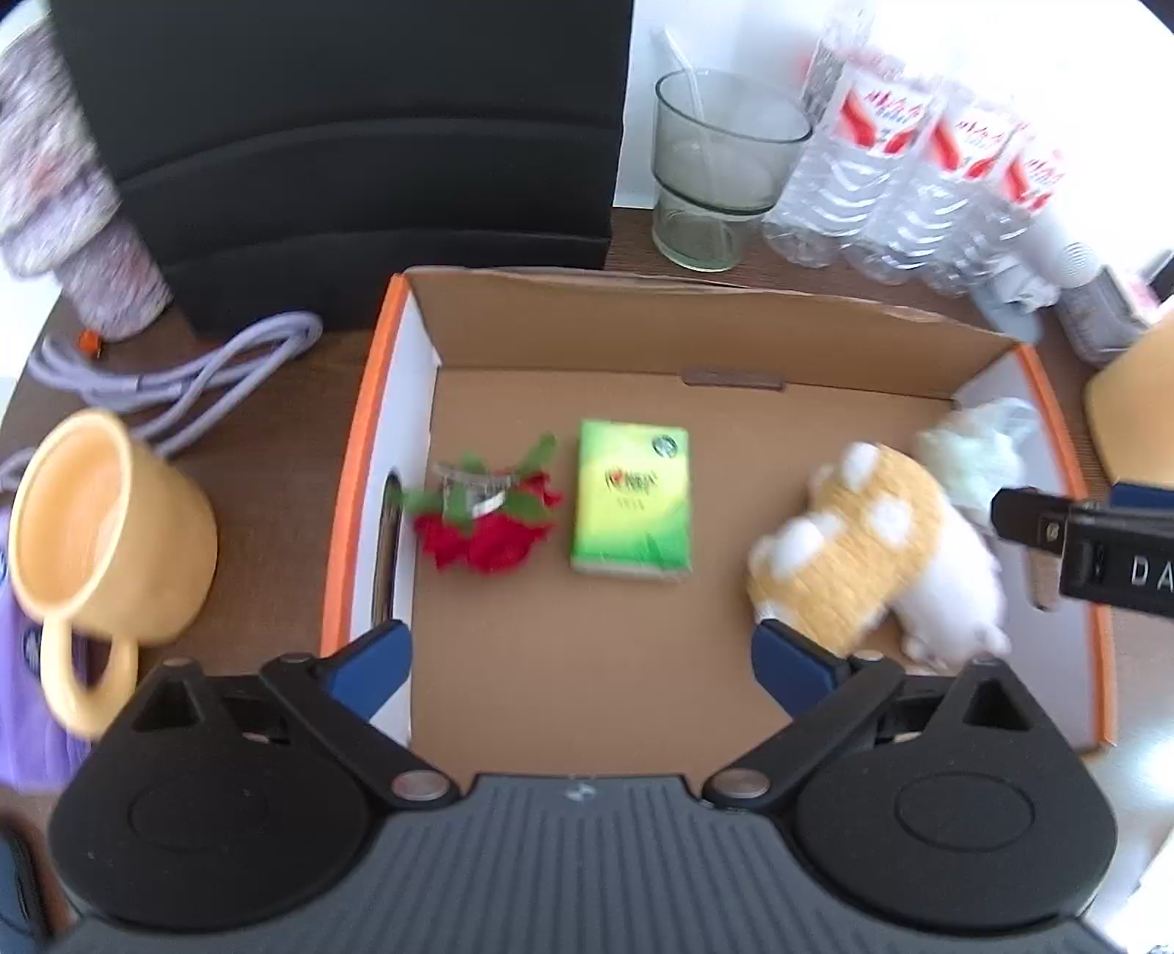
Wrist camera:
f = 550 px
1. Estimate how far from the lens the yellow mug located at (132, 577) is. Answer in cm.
17 cm
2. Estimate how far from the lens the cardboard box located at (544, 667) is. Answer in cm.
22 cm
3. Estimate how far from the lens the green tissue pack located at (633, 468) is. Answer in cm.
24 cm
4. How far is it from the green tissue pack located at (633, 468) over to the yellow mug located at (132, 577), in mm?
223 mm
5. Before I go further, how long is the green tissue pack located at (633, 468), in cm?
7 cm
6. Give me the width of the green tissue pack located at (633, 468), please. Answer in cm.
5 cm
